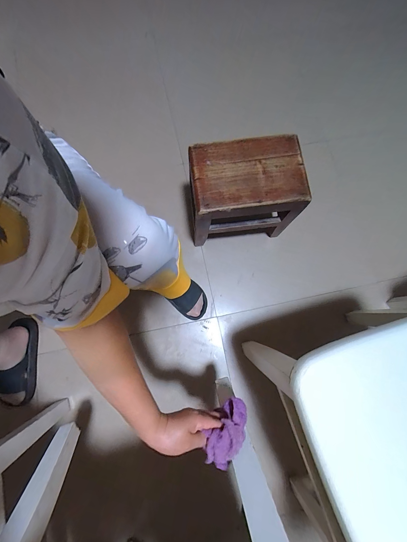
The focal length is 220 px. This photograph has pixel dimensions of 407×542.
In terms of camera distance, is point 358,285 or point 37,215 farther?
point 358,285

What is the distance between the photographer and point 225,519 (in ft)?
2.03

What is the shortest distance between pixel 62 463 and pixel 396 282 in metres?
1.09

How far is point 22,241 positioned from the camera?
170 mm

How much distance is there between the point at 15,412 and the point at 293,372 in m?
0.95

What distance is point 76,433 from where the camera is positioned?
1.710ft

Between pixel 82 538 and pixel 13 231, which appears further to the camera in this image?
pixel 82 538

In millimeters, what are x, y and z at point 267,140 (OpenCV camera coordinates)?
(169, -346, 592)

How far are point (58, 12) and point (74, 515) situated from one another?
1.30 meters

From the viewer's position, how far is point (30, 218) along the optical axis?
0.16 m

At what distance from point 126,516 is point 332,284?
95.6cm

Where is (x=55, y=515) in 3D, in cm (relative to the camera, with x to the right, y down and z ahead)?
(-41.9, 69.3, 62.6)

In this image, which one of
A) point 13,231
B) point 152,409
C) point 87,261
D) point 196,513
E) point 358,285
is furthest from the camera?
point 358,285

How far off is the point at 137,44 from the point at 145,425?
0.74 meters

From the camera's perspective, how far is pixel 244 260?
78.4 centimetres

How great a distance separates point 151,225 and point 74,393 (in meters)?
0.69

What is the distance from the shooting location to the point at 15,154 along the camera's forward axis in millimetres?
140

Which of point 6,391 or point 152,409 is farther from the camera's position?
point 6,391

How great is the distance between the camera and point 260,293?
0.77 meters

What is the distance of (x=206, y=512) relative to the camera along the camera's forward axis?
0.64 metres

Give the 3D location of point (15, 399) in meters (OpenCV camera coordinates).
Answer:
(-0.547, 0.375, 0.648)

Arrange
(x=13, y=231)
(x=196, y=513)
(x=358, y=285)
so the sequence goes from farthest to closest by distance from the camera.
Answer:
(x=358, y=285) > (x=196, y=513) > (x=13, y=231)

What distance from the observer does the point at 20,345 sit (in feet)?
2.13
